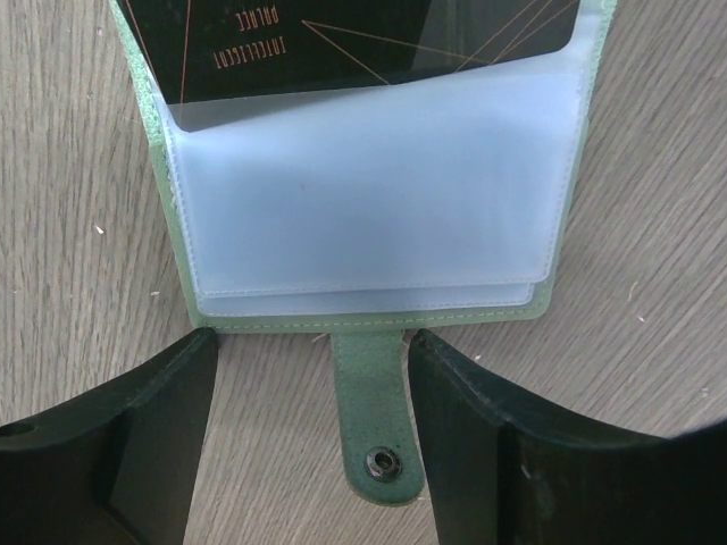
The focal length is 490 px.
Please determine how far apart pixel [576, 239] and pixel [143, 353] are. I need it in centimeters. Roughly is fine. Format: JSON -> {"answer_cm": 13}
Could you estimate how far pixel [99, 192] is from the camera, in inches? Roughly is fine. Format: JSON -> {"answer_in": 5}
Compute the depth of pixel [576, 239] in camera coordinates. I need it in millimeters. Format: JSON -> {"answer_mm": 142}
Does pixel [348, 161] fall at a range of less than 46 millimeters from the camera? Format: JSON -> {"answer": false}
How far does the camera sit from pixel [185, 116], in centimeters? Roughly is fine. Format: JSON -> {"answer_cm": 10}
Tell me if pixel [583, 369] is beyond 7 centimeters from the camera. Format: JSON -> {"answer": true}
